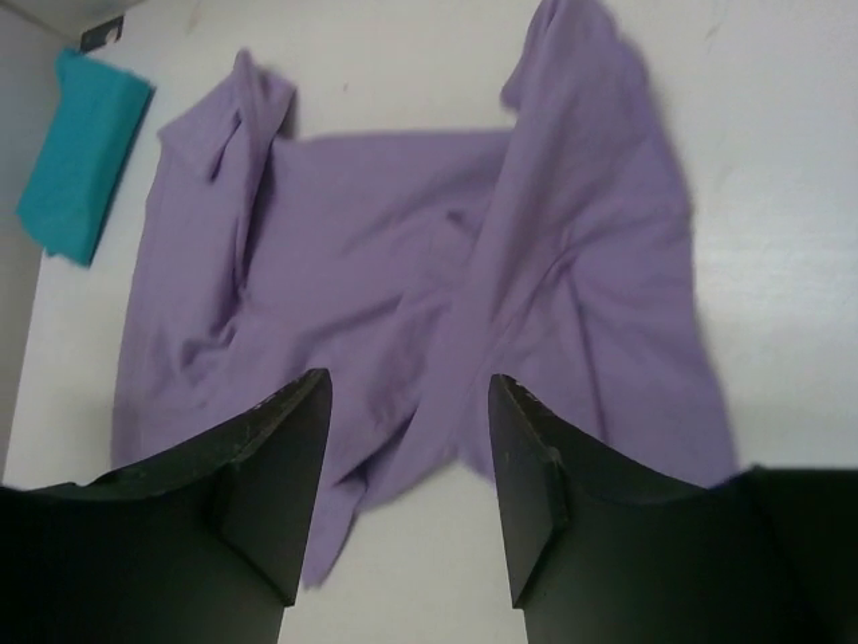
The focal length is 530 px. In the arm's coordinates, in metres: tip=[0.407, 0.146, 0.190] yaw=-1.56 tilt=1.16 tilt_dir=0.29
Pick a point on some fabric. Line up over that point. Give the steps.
Fabric: pixel (416, 264)
Where the gripper would land: (585, 410)
Error right in the picture ≈ -0.111 m
Error up in the picture ≈ 0.102 m
Picture right, in the arm's axes = (cos(yaw), sin(yaw)) = (cos(-1.56), sin(-1.56)) = (0.011, -1.000)
Picture up, in the arm's axes = (-sin(yaw), cos(yaw)) = (1.000, 0.011)
Move = error right × picture right + error up × picture up = -0.111 × (0.011, -1.000) + 0.102 × (1.000, 0.011) = (0.101, 0.112) m
New position = tip + move = (0.407, 0.146) + (0.101, 0.112) = (0.508, 0.258) m
Distance to move = √(0.101² + 0.112²) = 0.151 m
Lined up already (within 0.02 m)? 0.151 ≥ 0.02, so no
